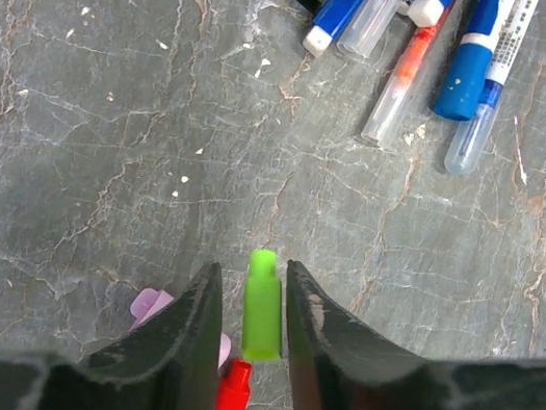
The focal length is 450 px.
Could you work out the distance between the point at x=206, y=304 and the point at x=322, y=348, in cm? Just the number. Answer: 3.5
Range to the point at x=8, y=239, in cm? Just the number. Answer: 18.1
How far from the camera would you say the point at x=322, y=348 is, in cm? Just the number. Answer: 7.8
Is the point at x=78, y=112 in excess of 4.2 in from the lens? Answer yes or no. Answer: yes
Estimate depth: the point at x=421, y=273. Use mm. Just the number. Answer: 219
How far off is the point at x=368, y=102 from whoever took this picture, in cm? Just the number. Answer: 20.4
